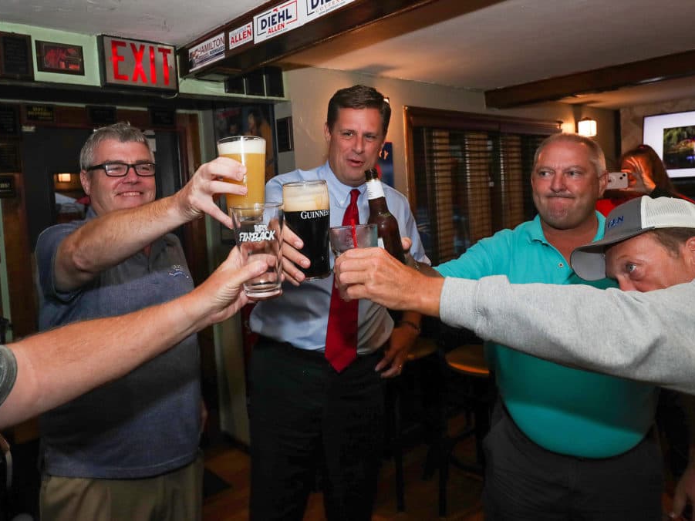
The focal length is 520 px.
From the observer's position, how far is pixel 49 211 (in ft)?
11.4

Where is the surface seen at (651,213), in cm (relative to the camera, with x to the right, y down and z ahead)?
(81, -13, 138)

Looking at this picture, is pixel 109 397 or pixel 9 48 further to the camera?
pixel 9 48

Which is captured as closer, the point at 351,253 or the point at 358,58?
the point at 351,253

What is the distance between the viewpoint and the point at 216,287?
4.02ft

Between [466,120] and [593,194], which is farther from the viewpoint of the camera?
[466,120]

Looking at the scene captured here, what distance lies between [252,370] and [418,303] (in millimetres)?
1351

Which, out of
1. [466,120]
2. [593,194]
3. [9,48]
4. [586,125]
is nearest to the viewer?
[593,194]

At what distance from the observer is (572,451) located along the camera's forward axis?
1.81 m

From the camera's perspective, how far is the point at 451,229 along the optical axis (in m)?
5.15

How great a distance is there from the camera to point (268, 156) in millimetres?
3873

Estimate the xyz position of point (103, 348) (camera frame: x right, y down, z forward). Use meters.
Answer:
(-0.53, 0.19, 1.14)

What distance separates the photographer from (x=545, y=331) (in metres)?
1.07

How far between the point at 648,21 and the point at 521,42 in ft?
2.55

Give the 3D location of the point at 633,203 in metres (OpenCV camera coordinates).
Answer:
(0.81, -0.16, 1.47)

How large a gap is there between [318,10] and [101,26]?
1282mm

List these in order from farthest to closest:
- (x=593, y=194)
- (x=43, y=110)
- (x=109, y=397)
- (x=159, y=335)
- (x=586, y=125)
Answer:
1. (x=586, y=125)
2. (x=43, y=110)
3. (x=593, y=194)
4. (x=109, y=397)
5. (x=159, y=335)

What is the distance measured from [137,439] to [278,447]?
2.00 feet

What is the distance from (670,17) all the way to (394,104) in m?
2.05

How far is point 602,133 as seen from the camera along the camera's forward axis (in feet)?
24.1

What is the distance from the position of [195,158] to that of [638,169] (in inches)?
137

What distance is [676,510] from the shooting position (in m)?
1.77

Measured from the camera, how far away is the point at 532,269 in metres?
2.07
